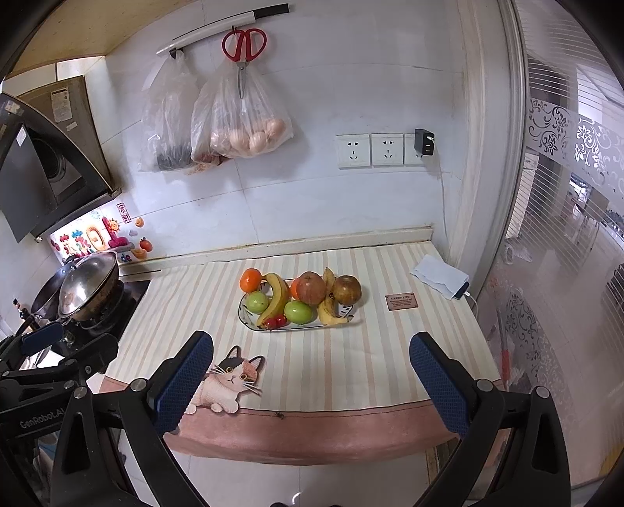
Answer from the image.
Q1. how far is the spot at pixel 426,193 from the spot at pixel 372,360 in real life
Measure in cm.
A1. My estimate is 48.8 cm.

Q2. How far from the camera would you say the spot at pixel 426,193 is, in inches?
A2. Maybe 24.6 in.

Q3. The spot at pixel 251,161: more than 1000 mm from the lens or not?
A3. No.

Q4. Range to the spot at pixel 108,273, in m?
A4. I'd say 0.548 m.

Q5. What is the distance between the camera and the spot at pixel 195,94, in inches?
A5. I'd estimate 15.1 in.

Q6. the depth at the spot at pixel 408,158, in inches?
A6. 21.9 in from the camera.

